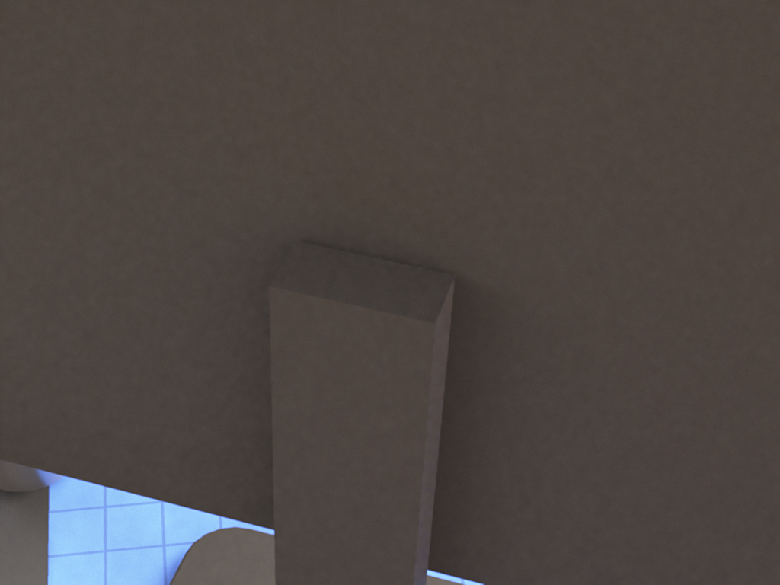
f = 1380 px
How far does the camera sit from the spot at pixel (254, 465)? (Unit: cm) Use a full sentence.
Measured from the camera, the spot at pixel (254, 465) is 54.2 cm away.
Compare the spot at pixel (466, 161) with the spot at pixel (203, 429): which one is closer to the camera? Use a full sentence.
Comparing the spot at pixel (466, 161) with the spot at pixel (203, 429), the nearer to the camera is the spot at pixel (466, 161).
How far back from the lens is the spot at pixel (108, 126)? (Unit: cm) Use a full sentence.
The spot at pixel (108, 126) is at a depth of 45.5 cm.
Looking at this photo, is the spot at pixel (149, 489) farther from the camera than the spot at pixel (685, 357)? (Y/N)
Y.
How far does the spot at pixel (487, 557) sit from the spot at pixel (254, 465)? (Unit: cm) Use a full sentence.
The vector from the spot at pixel (254, 465) to the spot at pixel (487, 557) has a length of 9.8 cm.
